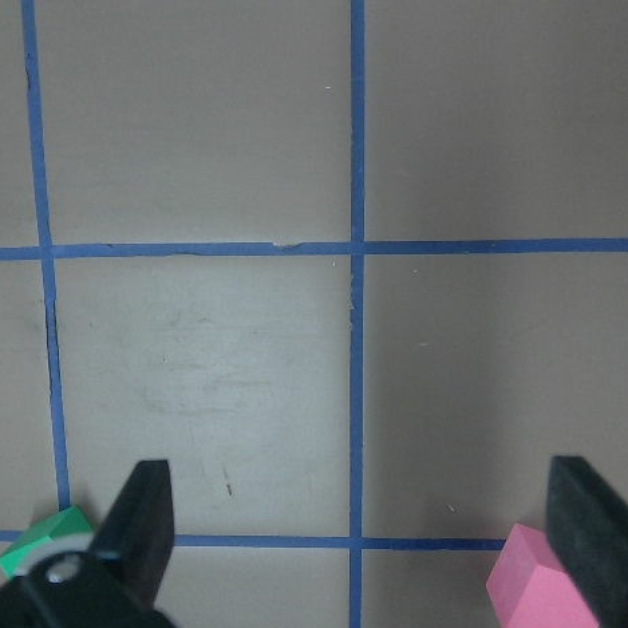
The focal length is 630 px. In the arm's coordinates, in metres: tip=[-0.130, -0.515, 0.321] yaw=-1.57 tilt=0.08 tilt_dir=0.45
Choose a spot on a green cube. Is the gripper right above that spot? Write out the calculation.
Green cube: at (68, 522)
Going straight down, the gripper lands at: (352, 312)
Gap right in the image ≈ -0.227 m
Gap up in the image ≈ -0.167 m
Image right, in the arm's axes = (cos(yaw), sin(yaw)) = (cos(-1.57), sin(-1.57)) = (0.001, -1.000)
Image up, in the arm's axes = (-sin(yaw), cos(yaw)) = (1.000, 0.001)
Move = gap right × image right + gap up × image up = -0.227 × (0.001, -1.000) + (-0.167) × (1.000, 0.001) = (-0.167, 0.227) m
New position = tip + move = (-0.130, -0.515) + (-0.167, 0.227) = (-0.297, -0.288) m
Distance to move = √((-0.167)² + 0.227²) = 0.282 m
Lined up (within 0.02 m)? 0.282 ≥ 0.02, so no
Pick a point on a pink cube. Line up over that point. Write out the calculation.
Pink cube: at (538, 605)
Going straight down, the gripper lands at: (352, 312)
Gap right in the image ≈ 0.130 m
Gap up in the image ≈ -0.202 m
Image right, in the arm's axes = (cos(yaw), sin(yaw)) = (cos(-1.57), sin(-1.57)) = (0.001, -1.000)
Image up, in the arm's axes = (-sin(yaw), cos(yaw)) = (1.000, 0.001)
Move = gap right × image right + gap up × image up = 0.130 × (0.001, -1.000) + (-0.202) × (1.000, 0.001) = (-0.202, -0.130) m
New position = tip + move = (-0.130, -0.515) + (-0.202, -0.130) = (-0.332, -0.645) m
Distance to move = √((-0.202)² + (-0.130)²) = 0.240 m
Lined up before moving (within 0.02 m)? 0.240 ≥ 0.02, so no
